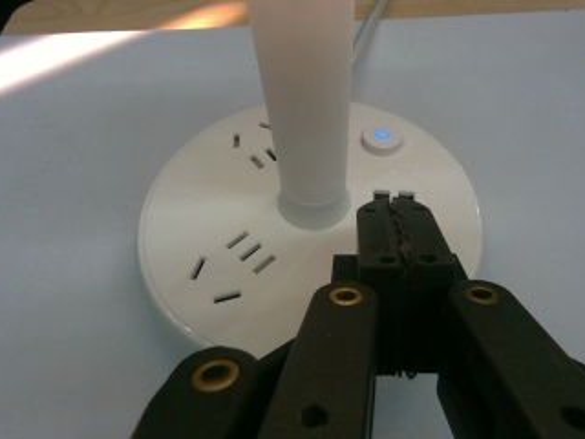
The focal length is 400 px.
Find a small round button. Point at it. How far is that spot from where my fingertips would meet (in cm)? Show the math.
Where the fingertips would meet: at (386, 246), depth ≈ 11.4 cm
Small round button: at (381, 138), depth ≈ 15.3 cm
Forward = object depth − fingertip depth = 15.3 − 11.4 = 3.9 cm
Right of the fingertips ≈ 0.1 cm
Down from the fingertips ≈ -3.9 cm
Total distance = √(forward² + right² + down²) = √(3.9² + 0.1² + (-3.9)²) = 5.5 cm
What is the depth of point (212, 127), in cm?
15.7
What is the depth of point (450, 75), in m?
0.235
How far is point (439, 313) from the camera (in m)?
0.077
